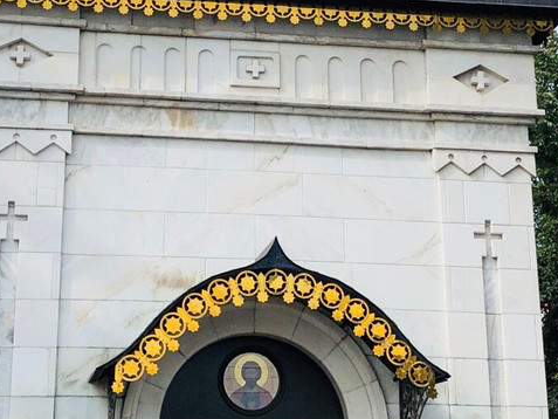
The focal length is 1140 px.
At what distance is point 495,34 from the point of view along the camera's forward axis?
38.1 feet

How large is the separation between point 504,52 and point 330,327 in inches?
133

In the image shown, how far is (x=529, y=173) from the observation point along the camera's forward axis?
1147 cm

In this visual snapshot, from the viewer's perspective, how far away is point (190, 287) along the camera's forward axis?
10.5 meters

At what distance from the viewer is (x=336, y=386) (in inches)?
424

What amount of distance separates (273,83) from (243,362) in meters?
2.70

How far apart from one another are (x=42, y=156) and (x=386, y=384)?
381 cm

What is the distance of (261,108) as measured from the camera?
1102cm

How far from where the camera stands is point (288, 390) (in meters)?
10.8

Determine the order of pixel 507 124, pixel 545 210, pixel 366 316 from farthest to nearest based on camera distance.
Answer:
pixel 545 210, pixel 507 124, pixel 366 316

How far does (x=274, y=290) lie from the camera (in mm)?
9690

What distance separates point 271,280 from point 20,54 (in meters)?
3.30

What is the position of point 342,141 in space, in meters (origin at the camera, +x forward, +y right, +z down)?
(11.12, 0.61, -0.67)

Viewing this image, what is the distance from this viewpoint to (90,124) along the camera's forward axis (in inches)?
422

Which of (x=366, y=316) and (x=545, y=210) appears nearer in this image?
(x=366, y=316)

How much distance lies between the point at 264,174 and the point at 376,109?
129 centimetres

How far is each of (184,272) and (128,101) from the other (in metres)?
1.72

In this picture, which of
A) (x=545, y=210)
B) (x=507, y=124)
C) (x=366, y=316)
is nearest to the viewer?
(x=366, y=316)

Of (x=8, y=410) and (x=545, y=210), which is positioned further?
(x=545, y=210)

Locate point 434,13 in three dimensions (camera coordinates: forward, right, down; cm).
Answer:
(1138, 156, -196)

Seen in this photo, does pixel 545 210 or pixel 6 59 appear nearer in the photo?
pixel 6 59

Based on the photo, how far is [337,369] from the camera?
10.8 metres

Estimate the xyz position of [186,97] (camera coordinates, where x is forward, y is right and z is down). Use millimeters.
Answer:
(10871, -887, -1073)
